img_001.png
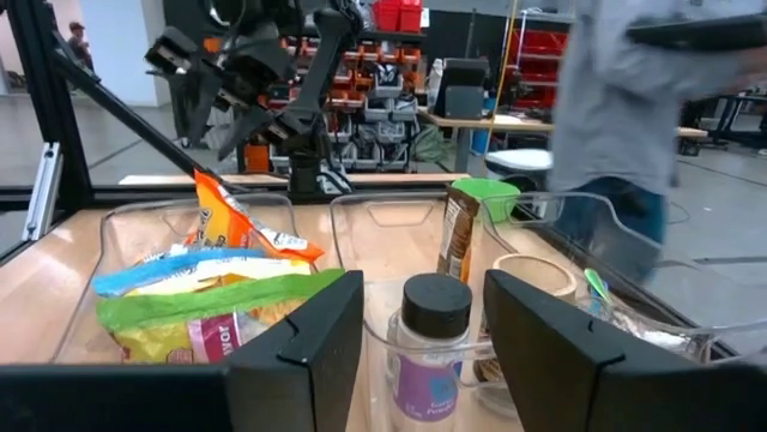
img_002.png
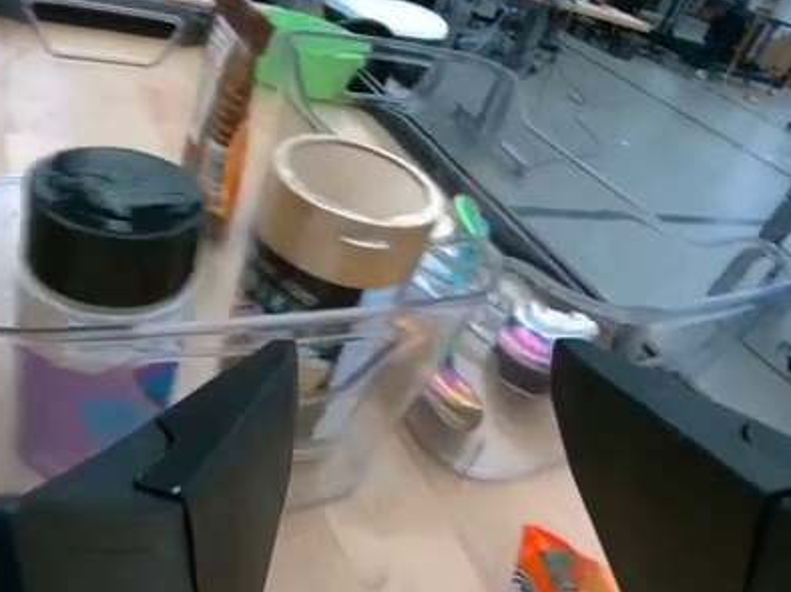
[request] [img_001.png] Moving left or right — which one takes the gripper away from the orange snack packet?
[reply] right
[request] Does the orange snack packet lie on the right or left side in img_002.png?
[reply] right
